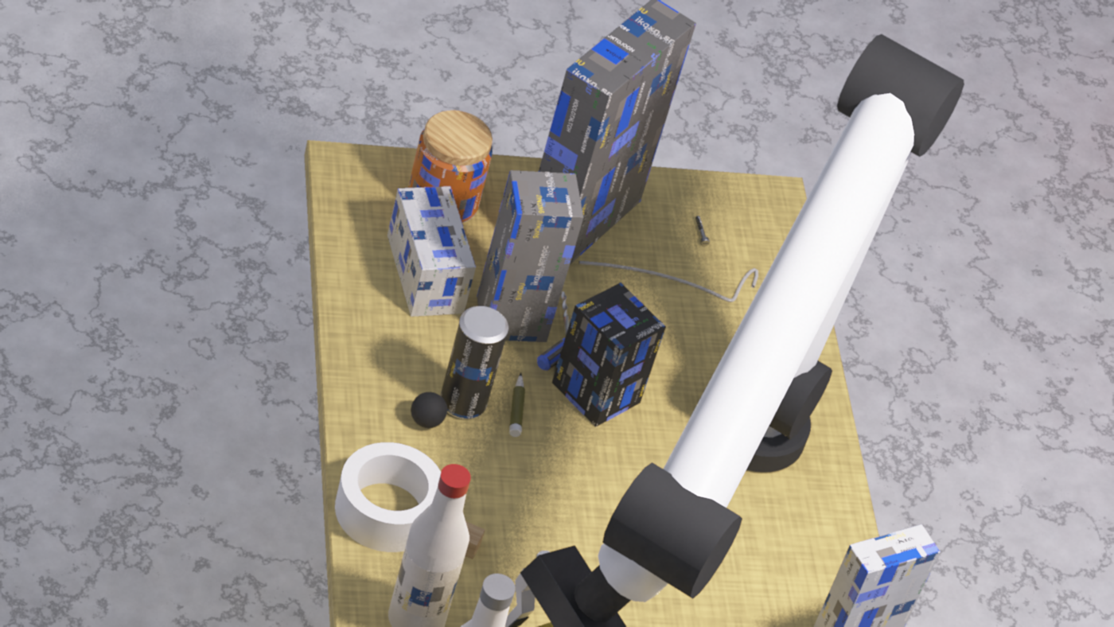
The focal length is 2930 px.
How big is the depth gap between the point at (875,373) and the box at (617,114)? Answer in a sentence. -> The depth offset of the point at (875,373) relative to the box at (617,114) is 1.05m.
Does the point at (948,138) lie farther from the camera than the point at (534,248)? Yes or no? -> Yes
Give the depth of the bolt at (704,239) relative to the camera. Answer in a sentence. -> Relative to the camera, the bolt at (704,239) sits at a depth of 3.47m.
From the camera, how far is the marker at (517,408)? Tell me briefly. -> The depth of the marker at (517,408) is 3.22m.
What's the spatial distance between the point at (534,248) and the box at (617,114)? Answer in a sentence. -> The segment joining the point at (534,248) and the box at (617,114) has a length of 0.18m.
From this vantage point, how far off is the point at (499,234)? Tell me briefly. -> The depth of the point at (499,234) is 3.24m.
The point at (745,609) or the point at (407,140): which one is farther away from the camera? Answer in a sentence. -> Depth comparison of the point at (745,609) and the point at (407,140): the farther is the point at (407,140).
How far is the point at (499,234) located from the marker at (517,408)? Answer in a sentence. -> As the crow flies, the point at (499,234) to the marker at (517,408) is 0.19m.
